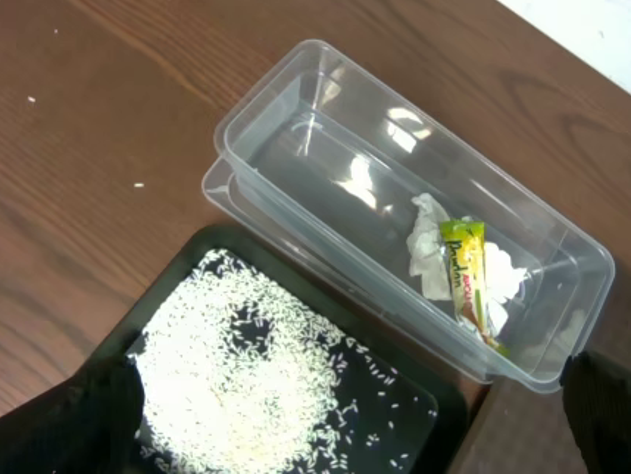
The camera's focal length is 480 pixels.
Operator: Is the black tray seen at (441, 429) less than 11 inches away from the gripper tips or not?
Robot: no
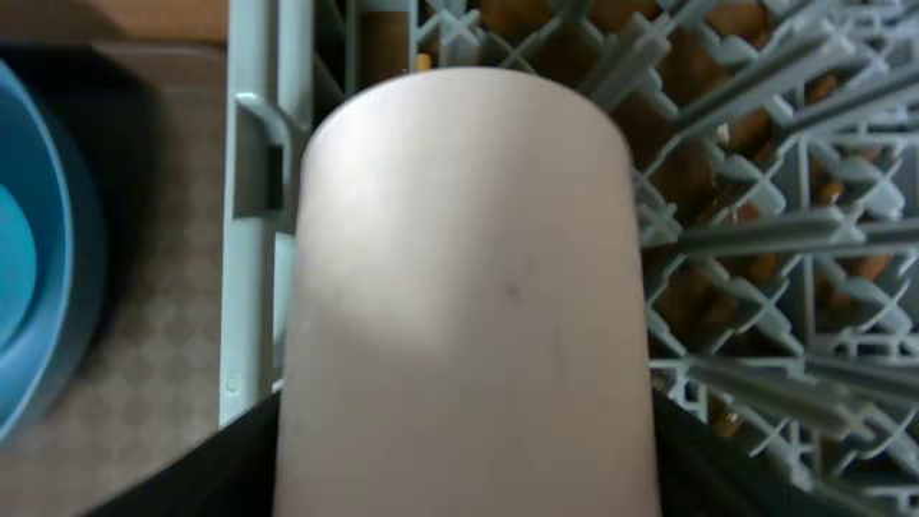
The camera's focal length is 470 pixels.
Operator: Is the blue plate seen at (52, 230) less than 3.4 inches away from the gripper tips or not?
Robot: no
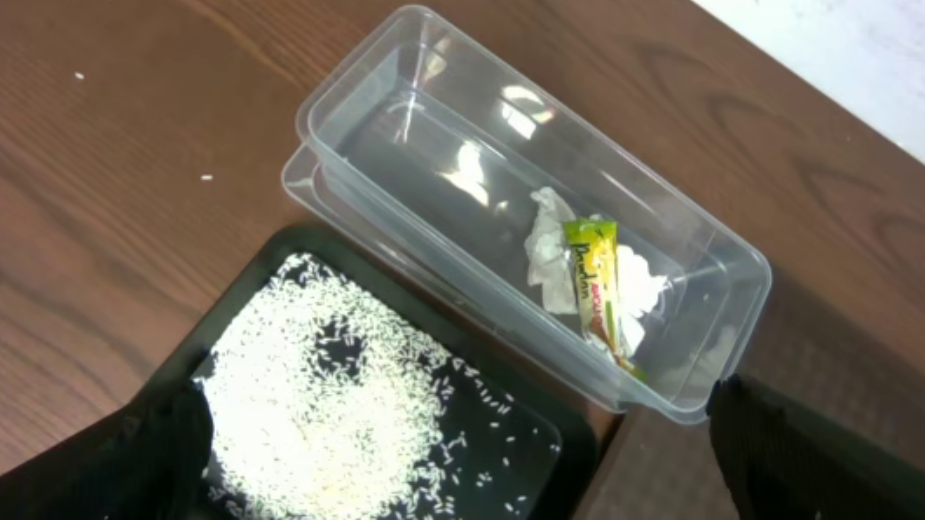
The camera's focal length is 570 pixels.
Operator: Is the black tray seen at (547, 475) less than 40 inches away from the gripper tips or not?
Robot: yes
